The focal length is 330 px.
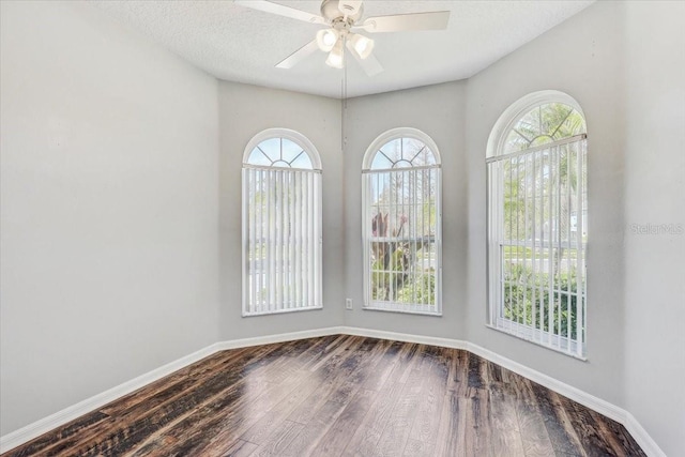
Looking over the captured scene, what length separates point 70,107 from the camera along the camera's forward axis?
2.22 metres

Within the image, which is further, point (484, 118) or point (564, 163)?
point (484, 118)

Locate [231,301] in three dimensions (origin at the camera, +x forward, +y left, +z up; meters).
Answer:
(3.54, 1.19, -0.78)

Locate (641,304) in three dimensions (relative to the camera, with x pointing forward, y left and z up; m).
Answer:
(1.99, -1.81, -0.46)

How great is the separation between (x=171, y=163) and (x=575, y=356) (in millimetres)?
3656

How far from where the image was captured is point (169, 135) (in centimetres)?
295

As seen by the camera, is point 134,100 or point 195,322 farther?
point 195,322

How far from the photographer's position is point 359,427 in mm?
2119

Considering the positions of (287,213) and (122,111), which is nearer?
(122,111)

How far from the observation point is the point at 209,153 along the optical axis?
133 inches

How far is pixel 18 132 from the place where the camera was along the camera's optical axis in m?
1.96

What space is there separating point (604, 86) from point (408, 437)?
105 inches

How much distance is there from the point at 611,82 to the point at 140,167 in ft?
11.6

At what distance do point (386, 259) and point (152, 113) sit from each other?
2.74 m

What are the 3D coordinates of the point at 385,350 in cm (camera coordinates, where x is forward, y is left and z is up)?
(348, -46, -129)

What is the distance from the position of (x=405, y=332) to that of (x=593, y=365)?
5.87 feet

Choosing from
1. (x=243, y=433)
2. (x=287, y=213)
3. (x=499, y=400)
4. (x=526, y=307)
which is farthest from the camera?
(x=287, y=213)

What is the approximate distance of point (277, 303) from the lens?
12.3 feet

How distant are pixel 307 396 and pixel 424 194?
235cm

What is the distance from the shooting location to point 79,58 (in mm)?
2273

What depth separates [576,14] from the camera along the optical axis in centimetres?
242

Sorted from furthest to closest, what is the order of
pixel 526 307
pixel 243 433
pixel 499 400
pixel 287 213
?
pixel 287 213
pixel 526 307
pixel 499 400
pixel 243 433

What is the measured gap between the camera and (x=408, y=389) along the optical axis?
2635 mm
